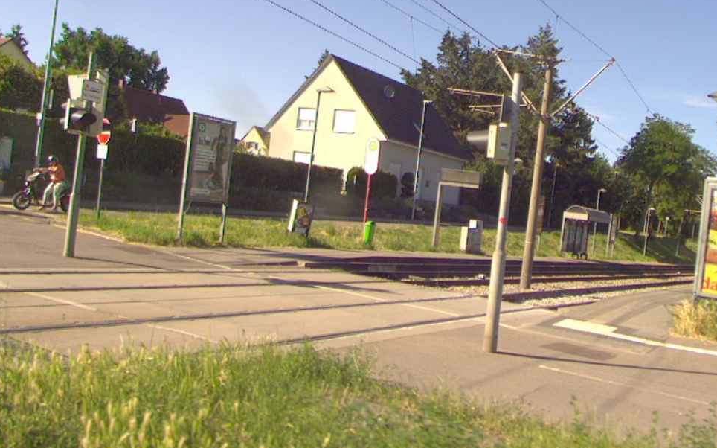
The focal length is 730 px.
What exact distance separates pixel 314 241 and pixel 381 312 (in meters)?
10.5

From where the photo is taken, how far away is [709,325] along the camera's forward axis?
11953mm

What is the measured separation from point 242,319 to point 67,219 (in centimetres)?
1101

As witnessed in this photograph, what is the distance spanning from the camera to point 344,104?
159ft

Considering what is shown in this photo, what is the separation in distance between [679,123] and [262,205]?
160 ft

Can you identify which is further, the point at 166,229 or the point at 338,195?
the point at 338,195

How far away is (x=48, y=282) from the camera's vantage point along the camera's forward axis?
34.6 feet

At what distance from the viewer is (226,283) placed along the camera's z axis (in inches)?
506

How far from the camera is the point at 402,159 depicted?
162ft

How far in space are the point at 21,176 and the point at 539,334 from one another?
19.4m

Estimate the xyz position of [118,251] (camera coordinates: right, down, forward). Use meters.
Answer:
(-4.91, 0.53, 15.62)

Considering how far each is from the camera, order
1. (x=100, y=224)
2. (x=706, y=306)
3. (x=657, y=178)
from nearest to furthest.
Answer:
(x=706, y=306) → (x=100, y=224) → (x=657, y=178)

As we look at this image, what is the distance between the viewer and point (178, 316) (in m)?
9.03

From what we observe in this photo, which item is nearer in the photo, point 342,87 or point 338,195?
point 338,195

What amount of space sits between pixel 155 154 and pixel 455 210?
2746 centimetres

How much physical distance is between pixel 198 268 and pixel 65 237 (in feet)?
12.9

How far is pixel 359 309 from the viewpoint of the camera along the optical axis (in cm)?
1160

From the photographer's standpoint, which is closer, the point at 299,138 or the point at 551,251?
the point at 551,251

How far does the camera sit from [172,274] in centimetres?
1343

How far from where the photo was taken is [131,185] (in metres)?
28.5

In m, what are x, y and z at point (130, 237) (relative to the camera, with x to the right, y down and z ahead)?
(-5.09, 0.29, 16.98)

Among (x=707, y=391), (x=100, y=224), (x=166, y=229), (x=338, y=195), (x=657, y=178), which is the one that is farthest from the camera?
(x=657, y=178)

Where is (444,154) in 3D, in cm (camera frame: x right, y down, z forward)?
(630, -488, 5302)
